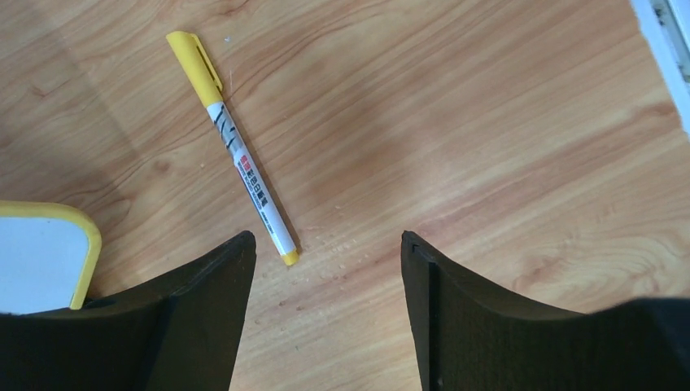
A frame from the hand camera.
Counting only the direction the gripper points, the marker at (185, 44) is ahead of the jaw tips by 9.6 cm.
Aligning the TCP with the marker requires a shift to the left.
